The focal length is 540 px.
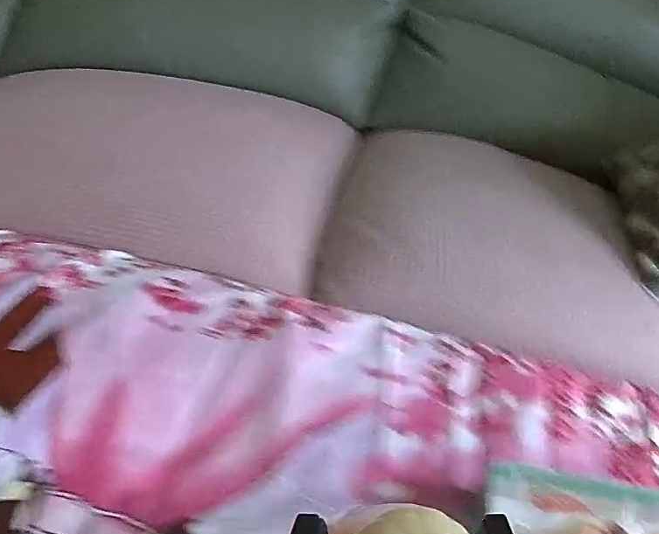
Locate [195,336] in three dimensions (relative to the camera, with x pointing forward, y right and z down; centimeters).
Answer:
(35.3, -9.0, 4.4)

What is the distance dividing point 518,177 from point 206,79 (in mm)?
541

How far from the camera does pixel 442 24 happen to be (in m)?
0.906

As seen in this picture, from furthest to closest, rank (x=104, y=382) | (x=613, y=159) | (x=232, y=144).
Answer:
(x=613, y=159) > (x=232, y=144) > (x=104, y=382)

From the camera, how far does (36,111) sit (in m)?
0.683

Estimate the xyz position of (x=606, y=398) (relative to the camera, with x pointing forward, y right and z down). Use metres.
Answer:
(0.384, 0.223, 0.100)

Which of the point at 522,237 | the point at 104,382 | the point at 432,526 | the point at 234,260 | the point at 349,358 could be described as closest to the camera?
the point at 432,526

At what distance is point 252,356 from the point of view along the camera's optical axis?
1.137 feet

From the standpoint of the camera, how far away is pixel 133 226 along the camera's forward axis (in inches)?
18.67

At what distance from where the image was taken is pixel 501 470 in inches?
10.58

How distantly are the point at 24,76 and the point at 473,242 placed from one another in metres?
0.837

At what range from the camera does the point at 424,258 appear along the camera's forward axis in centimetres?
51.2

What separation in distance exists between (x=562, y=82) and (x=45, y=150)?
828 millimetres

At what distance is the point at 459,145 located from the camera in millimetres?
843

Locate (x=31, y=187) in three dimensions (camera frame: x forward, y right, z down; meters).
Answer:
(0.506, -0.313, -0.100)

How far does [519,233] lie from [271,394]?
381 millimetres

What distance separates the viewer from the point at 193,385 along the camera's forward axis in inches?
12.46

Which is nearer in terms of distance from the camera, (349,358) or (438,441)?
(438,441)

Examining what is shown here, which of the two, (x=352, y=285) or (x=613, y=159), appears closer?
(x=352, y=285)

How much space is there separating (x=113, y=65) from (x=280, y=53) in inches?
11.85

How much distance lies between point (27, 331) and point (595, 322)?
1.592ft

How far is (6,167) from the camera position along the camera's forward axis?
1.756 feet

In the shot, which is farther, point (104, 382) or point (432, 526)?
point (104, 382)
